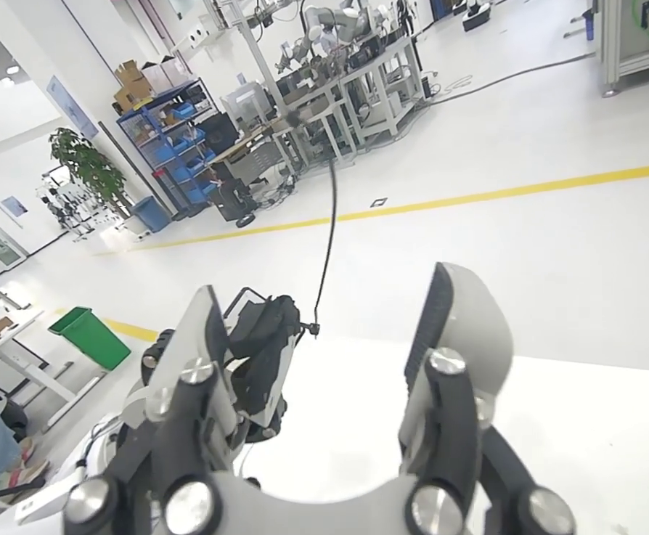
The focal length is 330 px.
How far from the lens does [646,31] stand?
2.19m

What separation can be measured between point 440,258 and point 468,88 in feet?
10.93

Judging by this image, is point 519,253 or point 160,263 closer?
point 519,253

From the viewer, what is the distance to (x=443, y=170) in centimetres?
266.4

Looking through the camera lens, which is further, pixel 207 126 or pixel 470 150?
pixel 207 126

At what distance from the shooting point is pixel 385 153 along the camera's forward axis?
3.58m

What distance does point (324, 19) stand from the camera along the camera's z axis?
3250 mm

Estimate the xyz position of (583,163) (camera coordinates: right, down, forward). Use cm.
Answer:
(148.8, -59.1, 194.2)

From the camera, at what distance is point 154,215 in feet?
18.56

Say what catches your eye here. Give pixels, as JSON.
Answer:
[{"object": "zip tie", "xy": [333, 228]}]

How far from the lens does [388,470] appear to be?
1.336ft

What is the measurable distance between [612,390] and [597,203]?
5.455 feet

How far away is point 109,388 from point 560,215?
2985 millimetres

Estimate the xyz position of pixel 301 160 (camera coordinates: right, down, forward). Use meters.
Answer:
(-0.326, -1.463, 4.555)

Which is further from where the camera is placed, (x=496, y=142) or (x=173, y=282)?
(x=173, y=282)

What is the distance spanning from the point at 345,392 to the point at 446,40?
25.937 ft

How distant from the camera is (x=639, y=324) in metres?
1.10

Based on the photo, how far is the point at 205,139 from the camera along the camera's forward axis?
200.09 inches
